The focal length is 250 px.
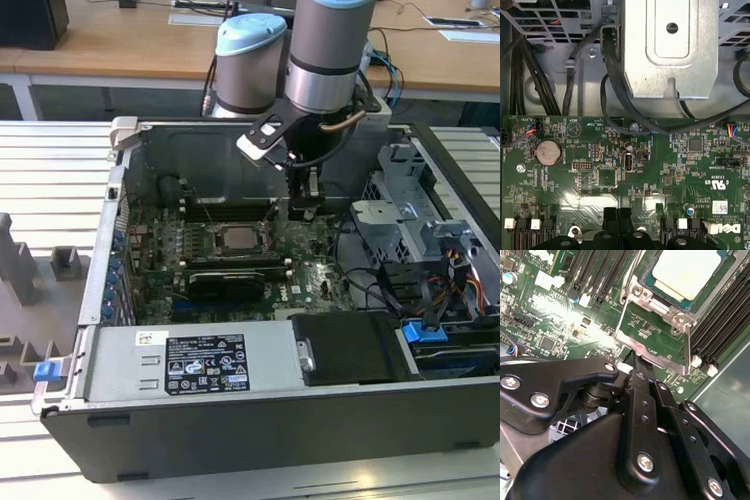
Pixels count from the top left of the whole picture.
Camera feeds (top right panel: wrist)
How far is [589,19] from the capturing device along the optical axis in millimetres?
158

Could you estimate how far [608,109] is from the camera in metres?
0.219

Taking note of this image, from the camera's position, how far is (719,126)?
0.711ft

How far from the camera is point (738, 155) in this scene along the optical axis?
0.717ft

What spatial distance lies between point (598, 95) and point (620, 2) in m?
0.098

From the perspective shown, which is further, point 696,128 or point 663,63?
point 696,128

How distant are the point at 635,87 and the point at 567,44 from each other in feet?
0.369

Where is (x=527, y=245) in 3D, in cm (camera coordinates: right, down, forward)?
(-7.9, 9.8, 19.5)

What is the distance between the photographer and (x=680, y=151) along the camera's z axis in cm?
21.4

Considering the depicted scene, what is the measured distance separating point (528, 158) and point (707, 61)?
15.4 cm

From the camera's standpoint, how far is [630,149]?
199 millimetres

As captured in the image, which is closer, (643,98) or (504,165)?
(643,98)

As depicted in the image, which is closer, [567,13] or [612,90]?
[567,13]

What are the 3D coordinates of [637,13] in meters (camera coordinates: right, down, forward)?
(0.006, -0.057, 0.126)

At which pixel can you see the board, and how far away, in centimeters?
(612, 176), 20.9 centimeters

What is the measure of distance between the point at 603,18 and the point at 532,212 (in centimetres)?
16.2

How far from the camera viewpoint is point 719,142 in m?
0.217

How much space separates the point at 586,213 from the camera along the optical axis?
8.19 inches
